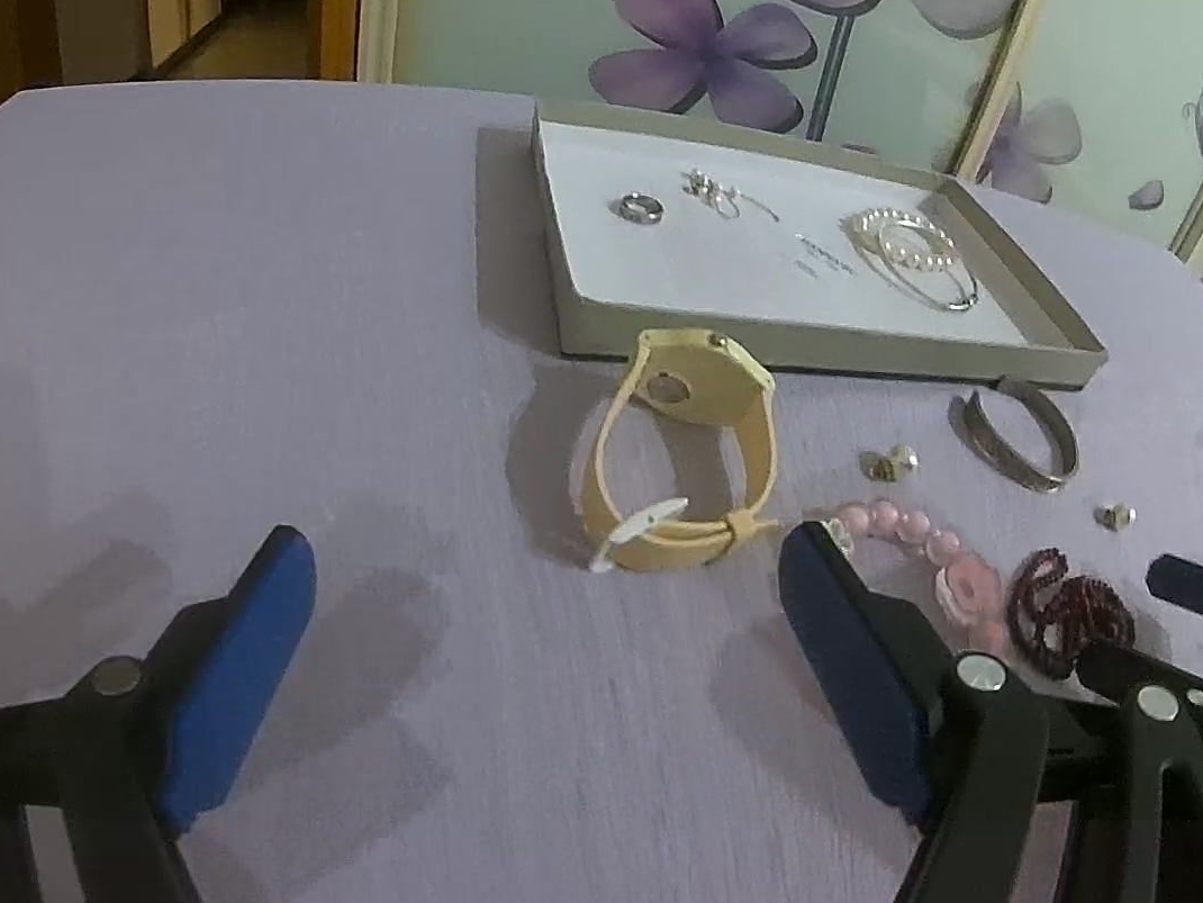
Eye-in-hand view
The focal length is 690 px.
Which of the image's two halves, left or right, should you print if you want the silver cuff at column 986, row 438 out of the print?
left
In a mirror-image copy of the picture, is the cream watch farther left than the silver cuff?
no
